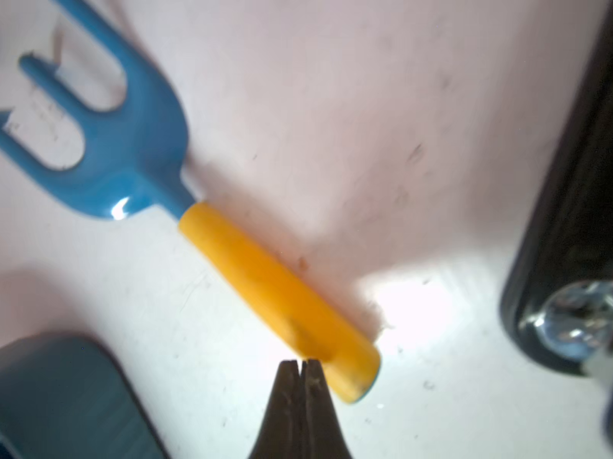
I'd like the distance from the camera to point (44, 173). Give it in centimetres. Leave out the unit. 12.2
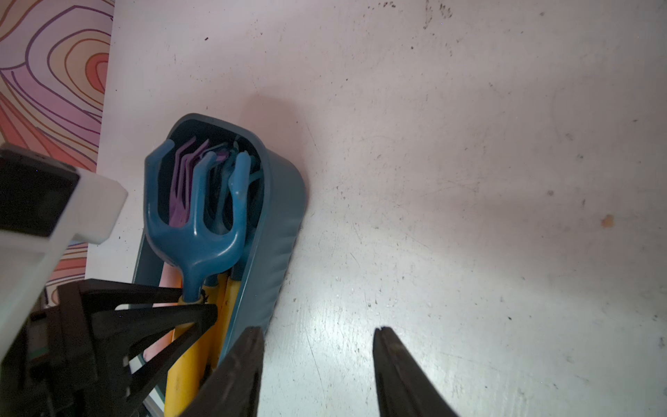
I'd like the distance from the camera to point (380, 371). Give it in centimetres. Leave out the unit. 8.7
